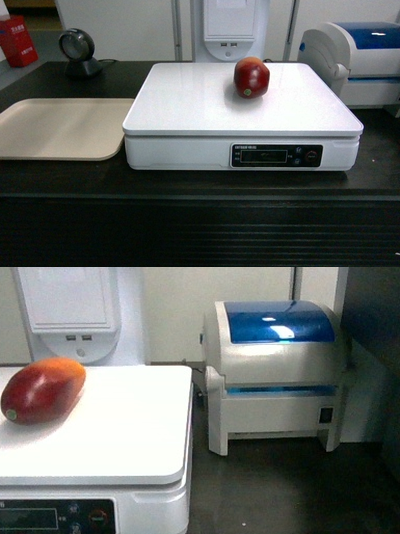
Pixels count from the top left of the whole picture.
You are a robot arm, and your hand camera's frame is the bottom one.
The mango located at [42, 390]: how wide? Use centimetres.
8.7 centimetres
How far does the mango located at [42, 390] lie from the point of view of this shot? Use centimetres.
40.7 centimetres
